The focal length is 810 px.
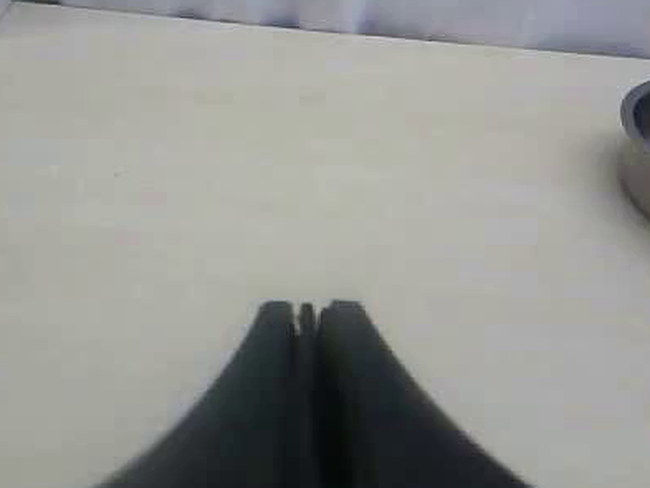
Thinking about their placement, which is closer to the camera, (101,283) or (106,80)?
(101,283)

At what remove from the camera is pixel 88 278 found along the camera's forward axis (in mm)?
400

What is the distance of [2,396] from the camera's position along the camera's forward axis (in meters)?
0.34

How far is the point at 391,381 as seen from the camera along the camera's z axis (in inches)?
3.65

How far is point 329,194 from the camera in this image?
0.48 metres

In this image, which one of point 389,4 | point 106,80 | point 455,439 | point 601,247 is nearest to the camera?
point 455,439

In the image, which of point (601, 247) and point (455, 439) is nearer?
point (455, 439)

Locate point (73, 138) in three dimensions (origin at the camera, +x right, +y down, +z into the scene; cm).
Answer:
(-15.5, -6.5, 49.8)

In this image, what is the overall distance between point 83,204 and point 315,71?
229 mm

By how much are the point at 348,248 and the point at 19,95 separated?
25.5 cm

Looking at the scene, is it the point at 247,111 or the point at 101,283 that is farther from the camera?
the point at 247,111

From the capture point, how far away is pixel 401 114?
565mm

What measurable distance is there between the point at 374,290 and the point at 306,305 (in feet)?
0.12

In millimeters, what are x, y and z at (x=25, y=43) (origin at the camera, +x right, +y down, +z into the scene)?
(-220, -147, 592)

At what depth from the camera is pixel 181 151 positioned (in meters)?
0.50

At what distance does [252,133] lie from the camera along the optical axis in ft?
1.72

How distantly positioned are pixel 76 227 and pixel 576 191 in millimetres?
299

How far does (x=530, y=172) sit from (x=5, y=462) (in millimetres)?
348

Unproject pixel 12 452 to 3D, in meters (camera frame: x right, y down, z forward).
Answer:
(-0.119, 0.079, 0.319)

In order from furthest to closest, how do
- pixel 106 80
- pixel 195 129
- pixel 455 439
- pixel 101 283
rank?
pixel 106 80 > pixel 195 129 > pixel 101 283 > pixel 455 439

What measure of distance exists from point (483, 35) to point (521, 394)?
394 millimetres

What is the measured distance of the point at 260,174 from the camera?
19.19 inches

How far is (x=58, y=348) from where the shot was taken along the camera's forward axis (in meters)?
0.36
